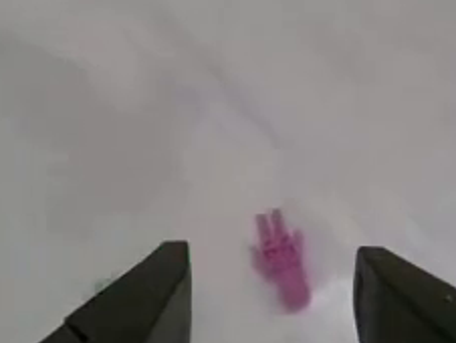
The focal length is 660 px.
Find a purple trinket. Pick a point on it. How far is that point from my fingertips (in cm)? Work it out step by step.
Where the fingertips would meet: at (275, 272), depth ≈ 10.9 cm
Purple trinket: at (277, 259), depth ≈ 24.5 cm
Forward = object depth - fingertip depth = 24.5 - 10.9 = 13.6 cm
Right of the fingertips ≈ 1.4 cm
Down from the fingertips ≈ 1.8 cm
Distance = sqrt(forward^2 + right^2 + down^2) = sqrt(13.6^2 + 1.4^2 + 1.8^2) = 13.8 cm
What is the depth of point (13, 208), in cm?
27.2
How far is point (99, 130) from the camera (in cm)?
28.3
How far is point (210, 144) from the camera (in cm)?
27.3
